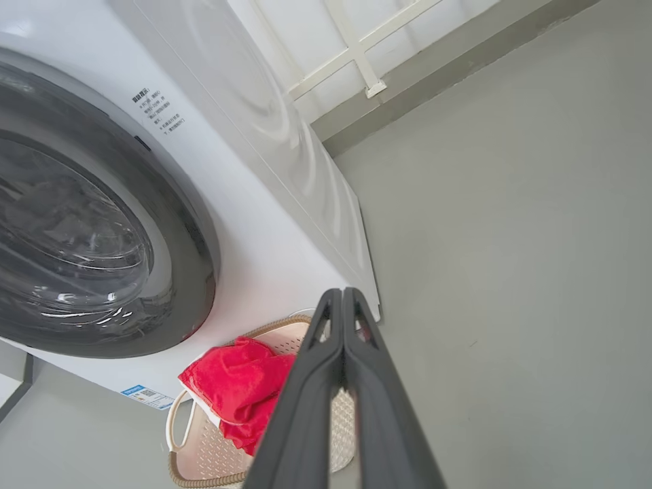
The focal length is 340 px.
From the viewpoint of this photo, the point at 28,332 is 53.0 cm away.
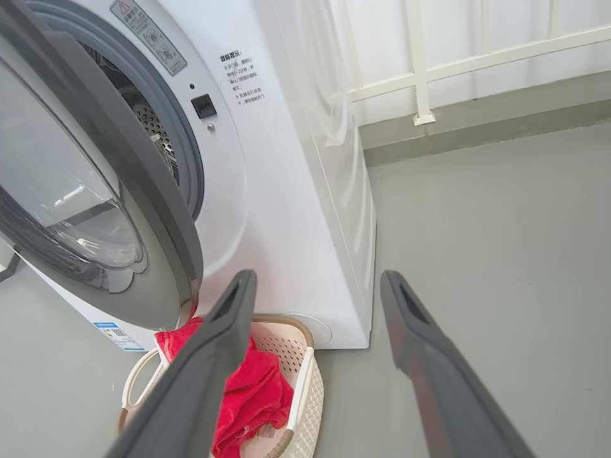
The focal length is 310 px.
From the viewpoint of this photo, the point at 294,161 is 34.9 cm away.
